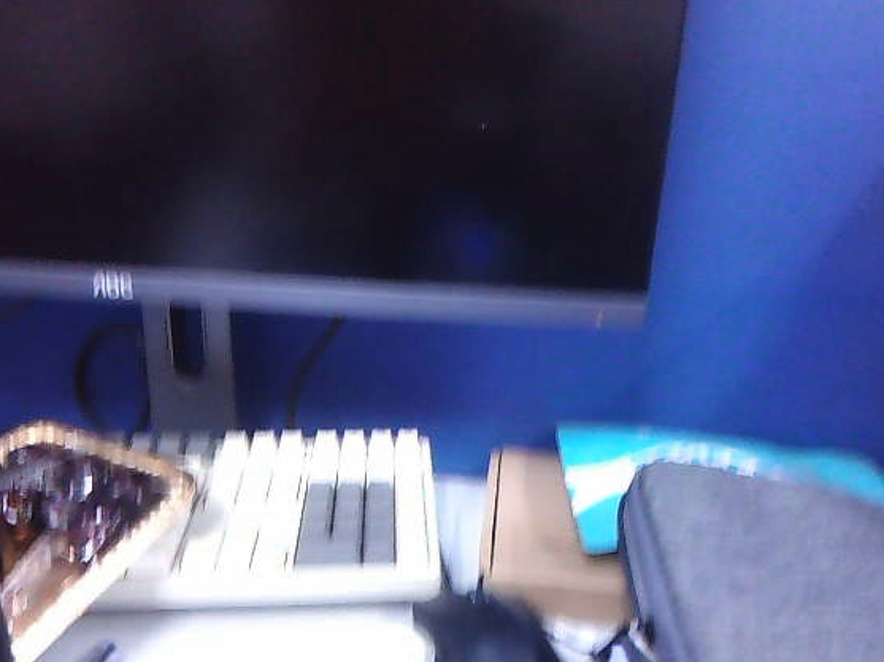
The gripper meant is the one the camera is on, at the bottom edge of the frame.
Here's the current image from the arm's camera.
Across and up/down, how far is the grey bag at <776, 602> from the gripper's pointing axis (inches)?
right: 5.7 in, down: 6.2 in

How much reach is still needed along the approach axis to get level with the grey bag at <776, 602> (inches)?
5.6 in

